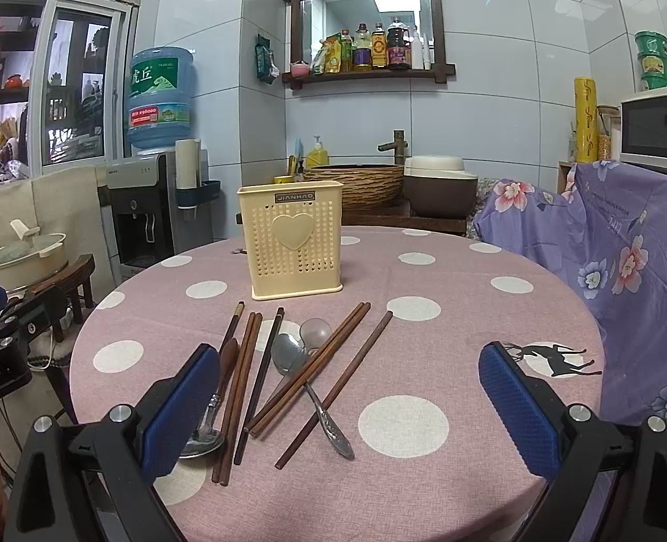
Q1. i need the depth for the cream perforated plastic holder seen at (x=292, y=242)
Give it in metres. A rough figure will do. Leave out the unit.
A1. 0.43

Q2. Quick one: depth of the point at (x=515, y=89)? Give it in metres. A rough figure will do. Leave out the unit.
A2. 1.07

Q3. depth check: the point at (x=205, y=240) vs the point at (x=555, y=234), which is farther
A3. point at (x=205, y=240)

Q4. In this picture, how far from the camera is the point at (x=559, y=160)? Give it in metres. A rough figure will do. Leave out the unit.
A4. 1.12

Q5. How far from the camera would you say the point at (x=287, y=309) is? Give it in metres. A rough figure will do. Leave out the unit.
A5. 0.43

